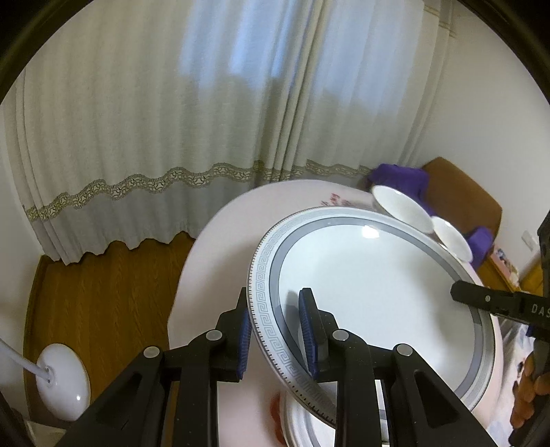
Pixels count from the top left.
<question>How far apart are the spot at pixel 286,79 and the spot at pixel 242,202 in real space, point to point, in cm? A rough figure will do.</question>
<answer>73 centimeters.</answer>
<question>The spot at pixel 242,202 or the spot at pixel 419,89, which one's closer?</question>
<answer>The spot at pixel 242,202.</answer>
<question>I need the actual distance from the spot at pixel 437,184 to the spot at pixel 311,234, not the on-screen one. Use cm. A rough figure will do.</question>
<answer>174 centimeters.</answer>
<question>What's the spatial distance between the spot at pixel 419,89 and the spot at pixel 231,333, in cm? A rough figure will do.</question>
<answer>175 centimeters.</answer>
